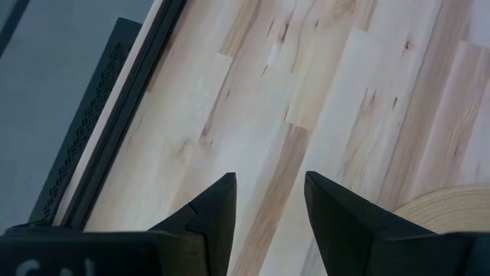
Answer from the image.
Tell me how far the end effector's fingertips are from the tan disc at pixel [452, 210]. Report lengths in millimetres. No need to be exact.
294 millimetres.

